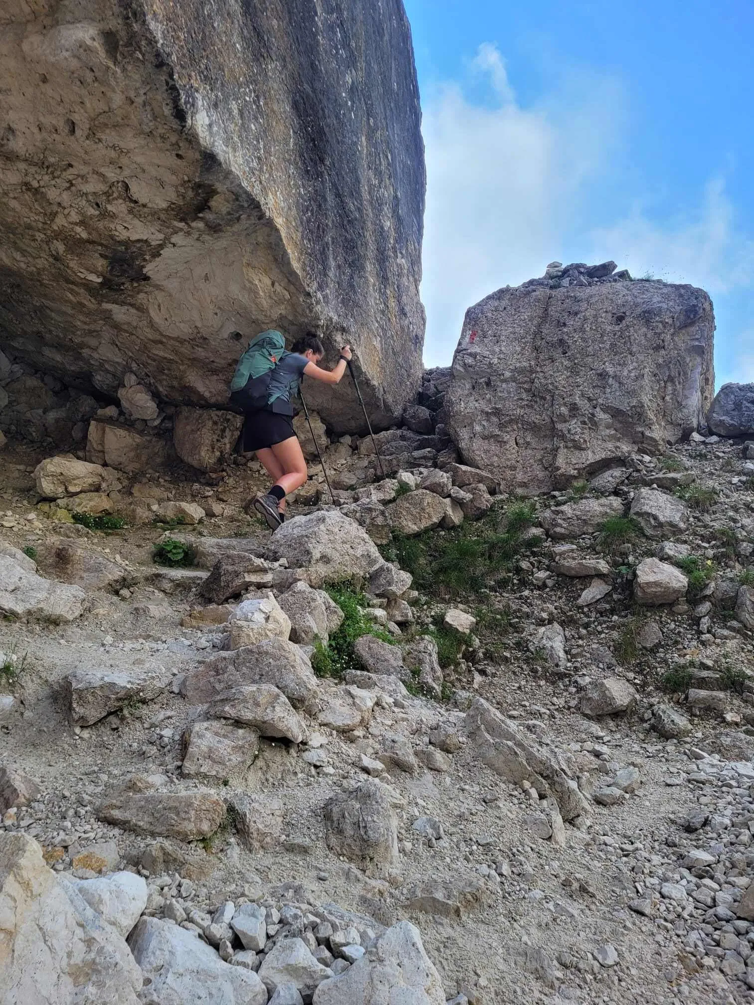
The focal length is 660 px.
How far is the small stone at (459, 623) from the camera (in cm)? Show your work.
Edges: (444, 615), (475, 627)
Physical size ≈ 30.4 cm
Size in the image = √((475 - 444)² + (627 - 615)²) = 33 px
Distance = focal length × physical size / size in the image = 660 × 30.4 / 33 = 608.0 cm
